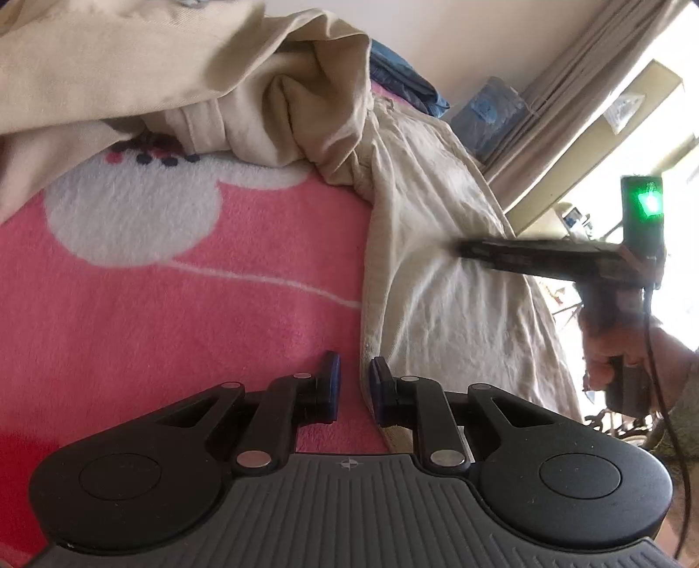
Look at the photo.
The camera depth at the spot at (141,306) is 0.121 metres.
Behind the spot at (74,373), at a greater camera distance, sits the spot at (541,123), by 1.120 metres.
Of the spot at (517,371) and the spot at (471,266), the camera is closer to the spot at (517,371).
Of the spot at (272,204) and the spot at (424,53), nearest the camera position is the spot at (272,204).
